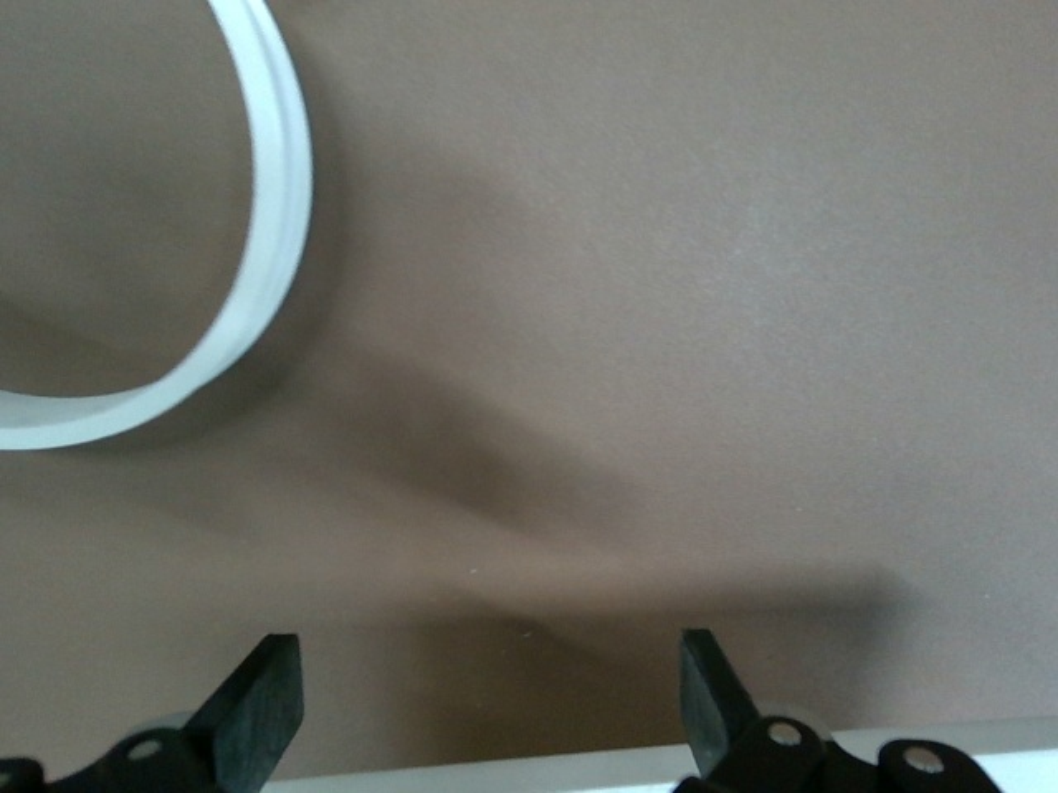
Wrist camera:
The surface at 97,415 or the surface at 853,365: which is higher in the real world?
surface at 97,415
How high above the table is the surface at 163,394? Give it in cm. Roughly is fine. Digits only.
2
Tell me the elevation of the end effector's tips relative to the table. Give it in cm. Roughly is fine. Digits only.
6
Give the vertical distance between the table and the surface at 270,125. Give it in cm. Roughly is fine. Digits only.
2
